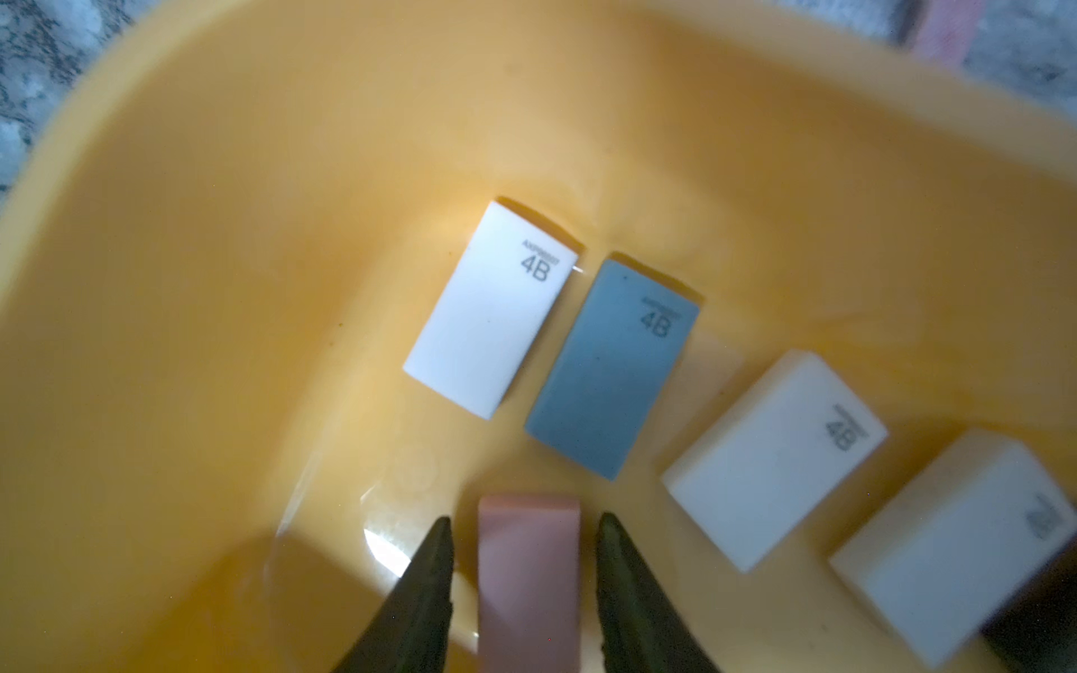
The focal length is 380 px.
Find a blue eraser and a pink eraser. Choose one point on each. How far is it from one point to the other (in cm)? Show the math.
Blue eraser: pixel (622, 346), depth ≈ 8.9 cm
Pink eraser: pixel (529, 526), depth ≈ 8.9 cm
Difference in the image plane ≈ 4.6 cm
Depth difference = 8.9 - 8.9 = 0.0 cm
Distance = √(difference in the image plane² + depth difference²) = √(4.6² + 0.0²) = 4.6 cm
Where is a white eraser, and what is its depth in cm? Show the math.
Position in the image: (794, 436)
Opposite edges: (700, 527), (845, 385)
Apparent size = √((845 - 700)² + (527 - 385)²) = 203 px
Physical size ≈ 4.3 cm
Distance = focal length × physical size / apparent size = 380 × 4.3 / 203 = 8.0 cm
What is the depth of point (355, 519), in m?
0.103
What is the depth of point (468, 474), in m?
0.101
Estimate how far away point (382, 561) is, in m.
0.102
